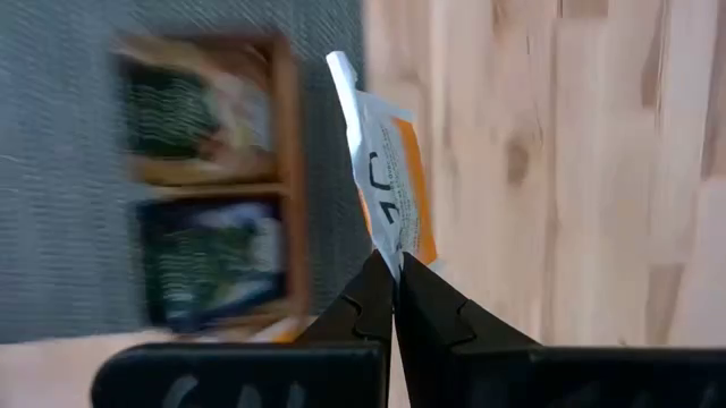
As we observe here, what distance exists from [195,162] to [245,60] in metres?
0.060

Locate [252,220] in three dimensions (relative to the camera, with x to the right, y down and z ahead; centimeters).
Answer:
(-6.5, 0.8, 21.2)

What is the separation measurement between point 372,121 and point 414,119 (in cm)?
16.4

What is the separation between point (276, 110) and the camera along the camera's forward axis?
20.3 cm

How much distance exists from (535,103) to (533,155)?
0.037 metres

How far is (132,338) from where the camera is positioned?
0.255 m

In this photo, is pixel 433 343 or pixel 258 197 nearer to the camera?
pixel 433 343

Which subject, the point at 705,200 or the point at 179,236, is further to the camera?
the point at 705,200

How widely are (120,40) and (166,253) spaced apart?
0.472 ft

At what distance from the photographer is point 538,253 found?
0.282m

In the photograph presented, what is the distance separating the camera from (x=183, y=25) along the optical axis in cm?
23.1

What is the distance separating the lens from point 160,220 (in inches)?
7.29

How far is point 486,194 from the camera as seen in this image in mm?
270

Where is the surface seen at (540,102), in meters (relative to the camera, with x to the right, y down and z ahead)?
(0.126, -0.076, 0.265)

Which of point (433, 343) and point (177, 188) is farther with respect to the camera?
point (177, 188)

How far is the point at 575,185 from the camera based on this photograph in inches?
10.91

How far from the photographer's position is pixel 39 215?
0.236 m

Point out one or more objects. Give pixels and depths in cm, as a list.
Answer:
- white-and-orange tea sachet (386, 180): 10.1 cm
